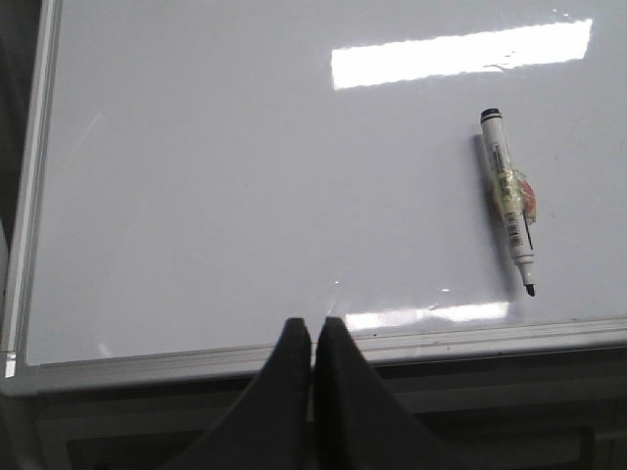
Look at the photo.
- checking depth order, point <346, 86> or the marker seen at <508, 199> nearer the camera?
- the marker seen at <508, 199>
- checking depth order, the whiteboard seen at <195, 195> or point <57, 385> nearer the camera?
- point <57, 385>
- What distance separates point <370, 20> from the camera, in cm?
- 41.8 cm
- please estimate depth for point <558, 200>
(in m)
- 0.359 m
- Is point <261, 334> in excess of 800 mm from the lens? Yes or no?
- no
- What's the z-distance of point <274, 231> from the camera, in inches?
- 14.2 in
